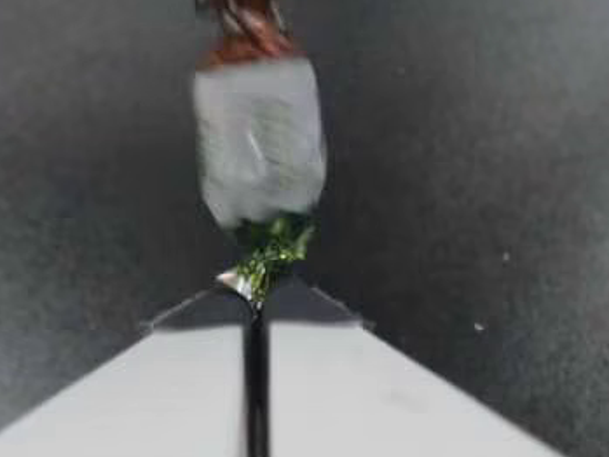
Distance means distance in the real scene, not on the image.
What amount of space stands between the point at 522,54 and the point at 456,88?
0.029 m

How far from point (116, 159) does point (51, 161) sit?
0.024m

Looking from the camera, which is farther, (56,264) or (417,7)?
(417,7)

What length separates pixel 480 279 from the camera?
370mm

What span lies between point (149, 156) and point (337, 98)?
0.072m

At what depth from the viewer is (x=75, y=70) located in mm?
422

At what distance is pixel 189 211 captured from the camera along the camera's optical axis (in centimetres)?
38.7

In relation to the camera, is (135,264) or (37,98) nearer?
(135,264)

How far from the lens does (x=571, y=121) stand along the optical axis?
402 millimetres

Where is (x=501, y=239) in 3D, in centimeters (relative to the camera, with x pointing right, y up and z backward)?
(6.6, -0.4, -37.8)

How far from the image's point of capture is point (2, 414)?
13.80 inches

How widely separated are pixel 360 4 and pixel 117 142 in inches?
4.24

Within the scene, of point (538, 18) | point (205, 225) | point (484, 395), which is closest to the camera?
point (484, 395)

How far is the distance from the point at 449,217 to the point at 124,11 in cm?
15.3

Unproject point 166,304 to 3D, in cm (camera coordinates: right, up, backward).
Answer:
(-4.6, -2.5, -36.9)

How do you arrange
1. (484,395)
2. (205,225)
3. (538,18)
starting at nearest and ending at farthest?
(484,395) < (205,225) < (538,18)

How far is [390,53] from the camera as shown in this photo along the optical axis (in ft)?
1.378

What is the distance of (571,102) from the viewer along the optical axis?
1.332 ft

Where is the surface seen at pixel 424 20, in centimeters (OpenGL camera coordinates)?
(4.5, 7.8, -42.8)

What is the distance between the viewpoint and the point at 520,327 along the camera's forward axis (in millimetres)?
361

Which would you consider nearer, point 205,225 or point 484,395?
point 484,395

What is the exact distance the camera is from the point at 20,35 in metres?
0.431

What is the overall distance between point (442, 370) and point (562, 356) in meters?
0.038
